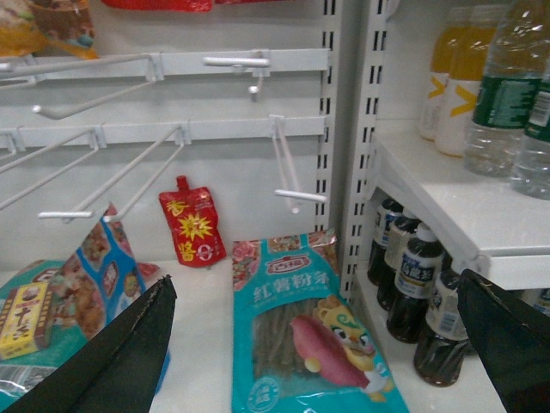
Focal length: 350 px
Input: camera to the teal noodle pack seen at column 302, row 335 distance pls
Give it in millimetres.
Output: 455 mm
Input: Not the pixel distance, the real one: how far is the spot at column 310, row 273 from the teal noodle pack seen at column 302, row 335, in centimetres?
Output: 12.7 cm
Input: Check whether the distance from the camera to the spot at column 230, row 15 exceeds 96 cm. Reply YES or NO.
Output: NO
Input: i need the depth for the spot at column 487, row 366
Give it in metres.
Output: 0.089 m
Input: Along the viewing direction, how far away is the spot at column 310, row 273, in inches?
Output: 22.1 in
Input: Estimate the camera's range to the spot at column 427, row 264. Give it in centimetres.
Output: 48.5 cm
